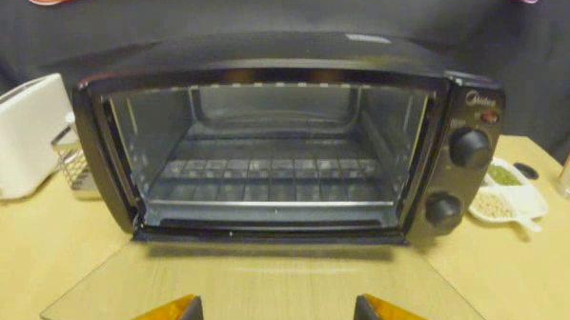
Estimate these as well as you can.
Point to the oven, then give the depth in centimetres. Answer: (284, 150), 40.0 cm
